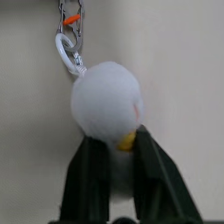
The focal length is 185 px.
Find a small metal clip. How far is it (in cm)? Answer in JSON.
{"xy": [72, 28], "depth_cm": 10.3}
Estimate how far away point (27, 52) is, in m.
0.096
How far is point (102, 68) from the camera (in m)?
0.078
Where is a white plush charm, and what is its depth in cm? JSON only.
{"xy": [106, 100], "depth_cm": 7.2}
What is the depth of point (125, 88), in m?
0.073
